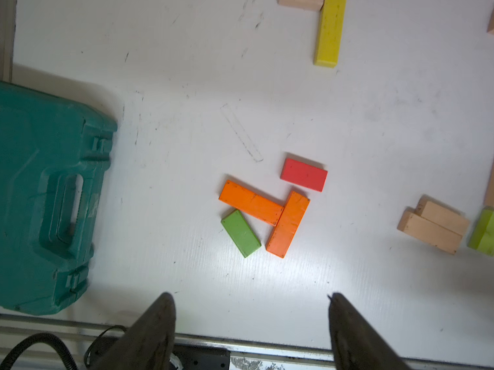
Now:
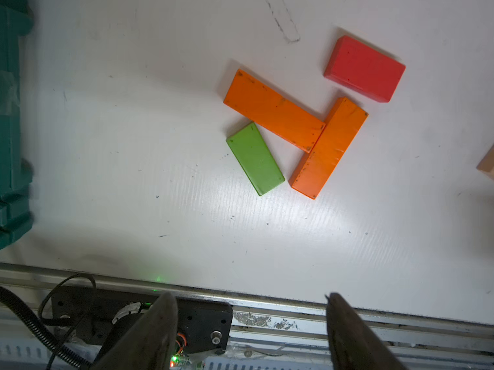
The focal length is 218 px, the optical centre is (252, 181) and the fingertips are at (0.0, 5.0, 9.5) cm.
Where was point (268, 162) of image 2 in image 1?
[249, 234]
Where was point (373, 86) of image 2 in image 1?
[310, 183]
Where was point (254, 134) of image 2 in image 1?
[238, 217]
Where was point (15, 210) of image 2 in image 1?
[81, 276]
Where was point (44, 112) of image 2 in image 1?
[108, 211]
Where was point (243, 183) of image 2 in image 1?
[234, 249]
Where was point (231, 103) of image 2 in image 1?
[223, 199]
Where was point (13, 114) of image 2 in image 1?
[94, 215]
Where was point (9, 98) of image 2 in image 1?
[94, 207]
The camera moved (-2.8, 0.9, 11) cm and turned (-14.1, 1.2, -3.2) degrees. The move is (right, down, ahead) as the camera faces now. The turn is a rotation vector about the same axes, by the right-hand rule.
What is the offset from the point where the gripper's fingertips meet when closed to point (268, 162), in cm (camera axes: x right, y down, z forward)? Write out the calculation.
In image 1: (249, 234)
Lens distortion: small
Corrected for the turn = (249, 234) rotated by (14.1, -1.2, 3.2) degrees = (243, 179)
Disparity in x = 243 − 268 = -25 px
Pixels from centre = 243 − 252 = -9 px
Depth = (focal length × move right − pixels from centre × move ahead) ÷ disparity = (218 × (-2.8) − (-9) × 11) ÷ (-25) = (-610.4 − (-99)) ÷ (-25) = -511.4 ÷ (-25) = 20.5 cm
Right of the camera = (x − centre x) × depth ÷ focal length = (268 − 252) × 20.5 ÷ 218 = 1.5 cm
Down from the camera = (y − centre y) × depth ÷ focal length = (162 − 181) × 20.5 ÷ 218 = -1.8 cm
From the fingertips = (right, down, depth) − fingertips = (1.5, -1.8, 20.5) − (0.0, 5.0, 9.5) = (1.5, -6.8, 11.0) cm
Between the fingers? no
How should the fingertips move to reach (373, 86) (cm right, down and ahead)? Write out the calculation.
In image 1: (310, 183)
Lens distortion: small
Corrected for the turn = (310, 183) rotated by (14.1, -1.2, 3.2) degrees = (308, 132)
Disparity in x = 308 − 373 = -65 px
Pixels from centre = 308 − 252 = 56 px
Depth = (focal length × move right − pixels from centre × move ahead) ÷ disparity = (218 × (-2.8) − 56 × 11) ÷ (-65) = (-610.4 − 616) ÷ (-65) = -1226.4 ÷ (-65) = 18.9 cm
Right of the camera ≈ 10.5 cm
Down from the camera ≈ -7.7 cm
From the fingertips = (right, down, depth) − fingertips = (10.5, -7.7, 18.9) − (0.0, 5.0, 9.5) = (10.5, -12.7, 9.4) cm
Between the fingers? no
